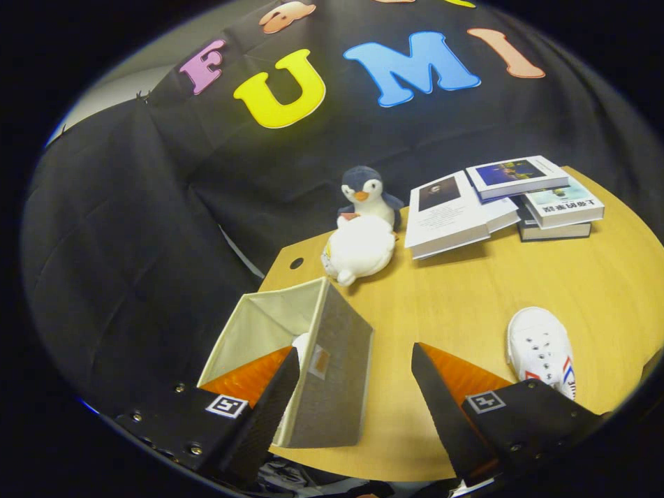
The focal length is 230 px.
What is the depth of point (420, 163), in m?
0.671
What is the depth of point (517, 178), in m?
0.396
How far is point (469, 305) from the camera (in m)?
0.348
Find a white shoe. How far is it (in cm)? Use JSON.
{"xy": [538, 344], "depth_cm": 19.1}
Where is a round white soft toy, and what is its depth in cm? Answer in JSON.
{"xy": [358, 250], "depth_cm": 48.5}
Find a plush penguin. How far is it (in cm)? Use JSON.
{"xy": [377, 203], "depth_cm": 55.7}
